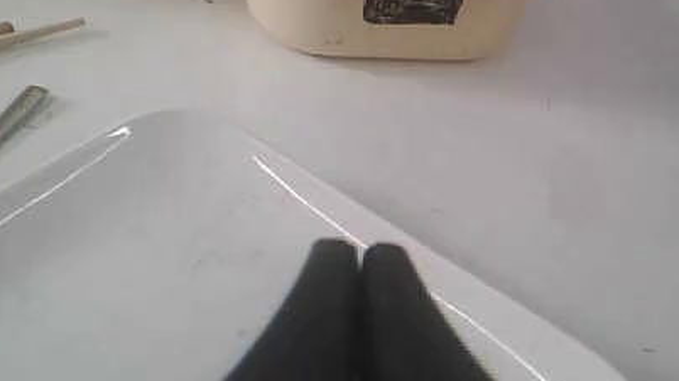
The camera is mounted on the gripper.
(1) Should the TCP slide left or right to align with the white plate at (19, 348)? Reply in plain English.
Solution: Horizontally, the white plate at (19, 348) is offset from the gripper to the left.
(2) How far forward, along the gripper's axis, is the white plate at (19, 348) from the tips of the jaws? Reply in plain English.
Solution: Along the tool axis, the white plate at (19, 348) sits beyond the tool tip by 122mm.
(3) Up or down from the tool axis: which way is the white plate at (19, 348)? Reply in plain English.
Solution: To aim directly at the white plate at (19, 348), the end effector must shift, in its own frame, down.
